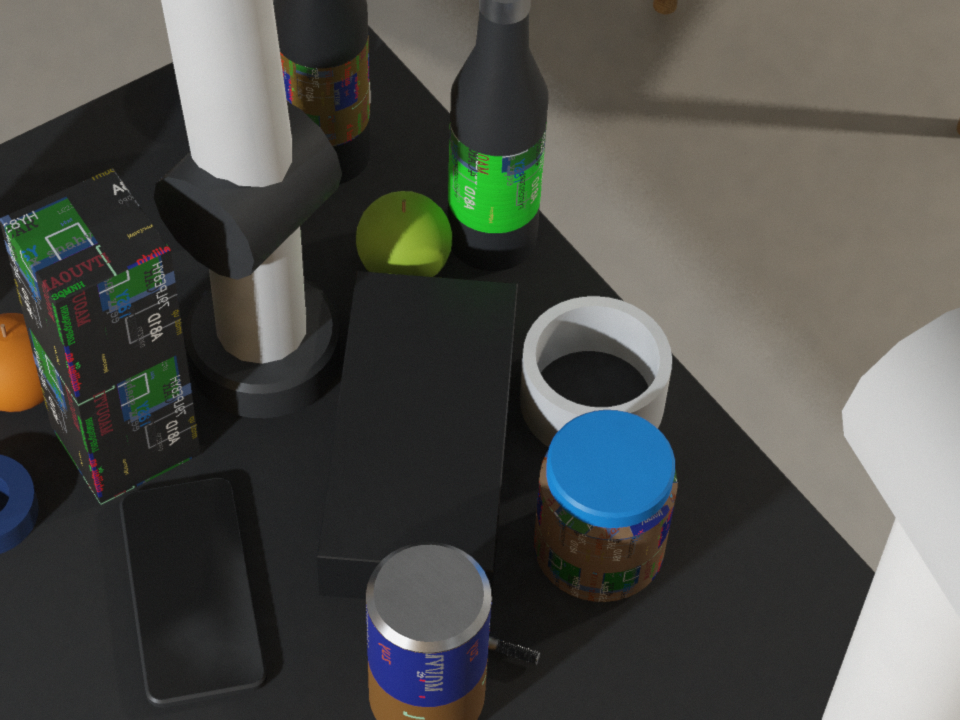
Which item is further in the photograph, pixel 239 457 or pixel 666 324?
pixel 666 324

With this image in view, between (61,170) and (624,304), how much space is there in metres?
0.40

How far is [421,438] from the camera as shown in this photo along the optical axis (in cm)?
125.2

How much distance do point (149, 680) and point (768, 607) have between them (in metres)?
0.36

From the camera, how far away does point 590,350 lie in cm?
134.9

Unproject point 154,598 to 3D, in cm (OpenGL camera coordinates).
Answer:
(-18.9, -13.9, -122.8)

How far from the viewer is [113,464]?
4.096 feet

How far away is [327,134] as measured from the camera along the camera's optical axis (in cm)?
137.9

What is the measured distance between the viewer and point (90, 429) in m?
1.21

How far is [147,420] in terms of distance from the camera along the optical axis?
1.24 metres

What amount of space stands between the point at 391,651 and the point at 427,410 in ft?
0.67

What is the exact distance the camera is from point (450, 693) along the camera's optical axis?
1135 mm

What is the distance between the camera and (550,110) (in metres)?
2.37

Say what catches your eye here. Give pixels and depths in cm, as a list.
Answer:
- jar (605, 505): 116.8 cm

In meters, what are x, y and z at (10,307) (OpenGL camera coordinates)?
(-0.302, 0.034, -1.356)

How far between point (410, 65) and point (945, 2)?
2.092 ft

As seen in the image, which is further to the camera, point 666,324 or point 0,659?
point 666,324

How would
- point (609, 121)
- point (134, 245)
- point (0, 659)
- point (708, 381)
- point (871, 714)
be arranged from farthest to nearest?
point (609, 121), point (708, 381), point (0, 659), point (134, 245), point (871, 714)
